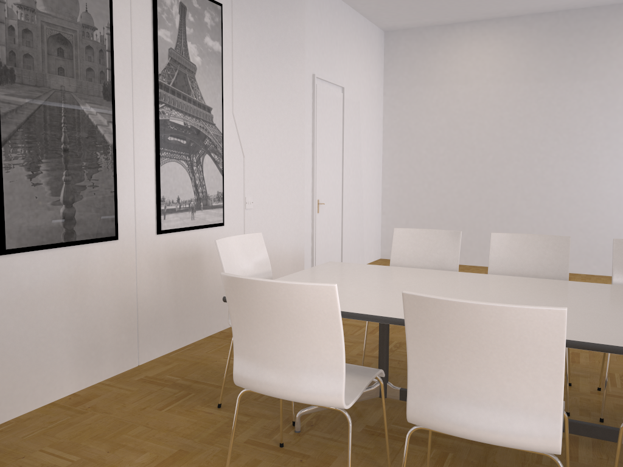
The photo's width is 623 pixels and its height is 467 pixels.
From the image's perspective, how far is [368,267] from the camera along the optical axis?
3.36m

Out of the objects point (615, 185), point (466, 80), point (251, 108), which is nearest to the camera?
point (251, 108)

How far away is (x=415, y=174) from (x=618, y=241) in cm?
506

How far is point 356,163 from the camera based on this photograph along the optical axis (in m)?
7.47

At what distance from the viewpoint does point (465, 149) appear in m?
7.83

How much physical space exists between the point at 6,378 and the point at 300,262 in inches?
129

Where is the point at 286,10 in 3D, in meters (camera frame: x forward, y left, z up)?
(5.24, 0.25, 2.05)

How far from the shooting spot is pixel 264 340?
2.01 metres

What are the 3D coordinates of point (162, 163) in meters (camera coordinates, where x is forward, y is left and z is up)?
(3.76, 1.04, 0.41)

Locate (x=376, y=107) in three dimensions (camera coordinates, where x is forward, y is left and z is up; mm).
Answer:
(8069, -969, 1710)

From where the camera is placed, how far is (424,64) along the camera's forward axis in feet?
26.3

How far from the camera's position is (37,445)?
2574 mm

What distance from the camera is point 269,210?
5.12 meters

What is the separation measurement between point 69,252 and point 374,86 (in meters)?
5.80

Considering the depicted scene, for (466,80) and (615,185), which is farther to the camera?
(466,80)

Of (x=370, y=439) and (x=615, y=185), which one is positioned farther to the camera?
(x=615, y=185)

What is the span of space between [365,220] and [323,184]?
1.61 metres

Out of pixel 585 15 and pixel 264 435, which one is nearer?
pixel 264 435

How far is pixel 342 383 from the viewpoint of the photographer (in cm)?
191

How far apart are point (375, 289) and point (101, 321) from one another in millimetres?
1777

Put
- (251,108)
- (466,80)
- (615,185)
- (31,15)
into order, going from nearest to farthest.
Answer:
(31,15) → (251,108) → (615,185) → (466,80)

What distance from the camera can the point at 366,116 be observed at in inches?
304

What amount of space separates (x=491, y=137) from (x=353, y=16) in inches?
102
